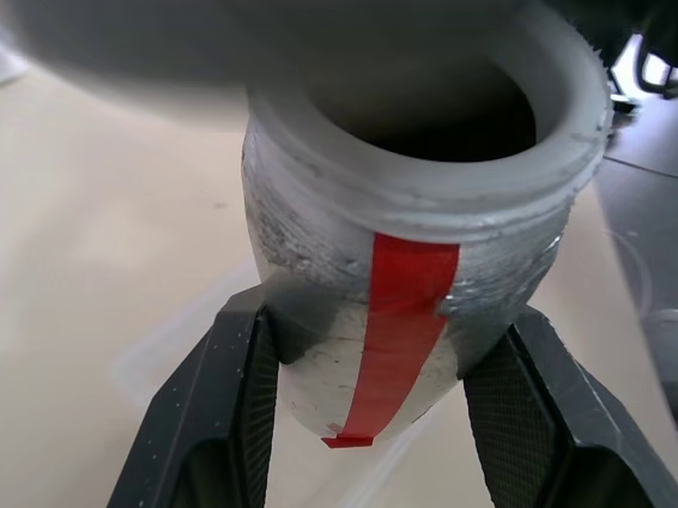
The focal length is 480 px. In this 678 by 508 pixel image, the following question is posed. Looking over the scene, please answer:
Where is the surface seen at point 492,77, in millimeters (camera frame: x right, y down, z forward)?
(23, -27, 72)

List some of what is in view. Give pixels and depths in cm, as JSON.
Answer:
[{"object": "open jar", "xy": [401, 267], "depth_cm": 5.5}]

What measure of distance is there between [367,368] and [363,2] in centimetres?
5.1

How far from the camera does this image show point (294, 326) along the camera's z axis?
0.238 feet

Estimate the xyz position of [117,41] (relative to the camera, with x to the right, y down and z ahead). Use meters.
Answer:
(-0.036, -0.034, 0.076)

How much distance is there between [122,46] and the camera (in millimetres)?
78

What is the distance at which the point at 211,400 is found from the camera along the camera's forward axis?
6.2 cm

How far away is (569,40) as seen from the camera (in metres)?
0.07

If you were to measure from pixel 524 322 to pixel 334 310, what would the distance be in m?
0.03

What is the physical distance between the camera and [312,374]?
0.08 metres

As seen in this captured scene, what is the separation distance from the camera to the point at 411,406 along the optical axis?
0.288ft

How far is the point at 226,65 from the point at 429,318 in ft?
0.14

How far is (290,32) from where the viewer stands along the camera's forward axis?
6.4 centimetres

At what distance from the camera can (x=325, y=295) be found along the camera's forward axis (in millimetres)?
62

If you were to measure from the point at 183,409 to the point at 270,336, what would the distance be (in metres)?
0.02
